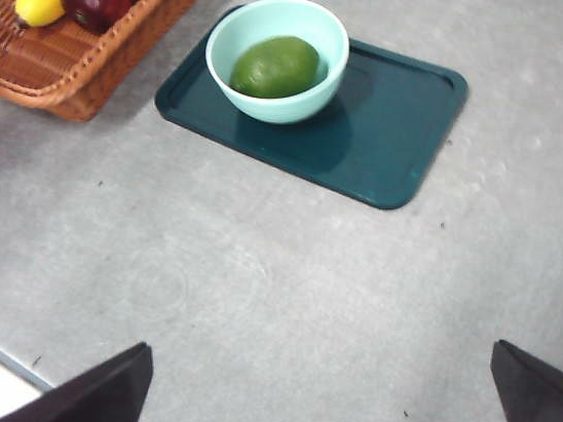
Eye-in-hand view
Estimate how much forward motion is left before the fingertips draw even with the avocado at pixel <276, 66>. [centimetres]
Looks like 30.7 cm.

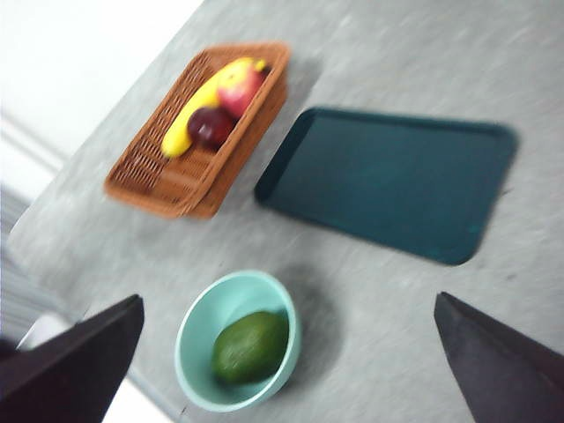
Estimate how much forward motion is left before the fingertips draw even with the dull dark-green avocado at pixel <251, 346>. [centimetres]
Looks like 17.7 cm.

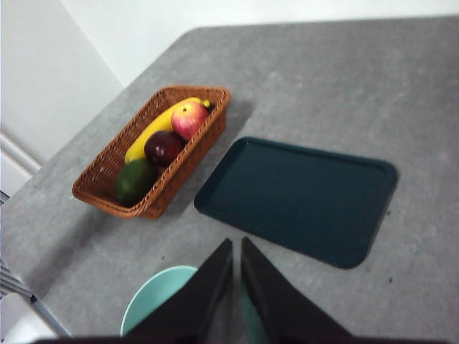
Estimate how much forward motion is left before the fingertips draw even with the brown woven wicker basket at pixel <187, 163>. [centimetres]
Looks like 40.6 cm.

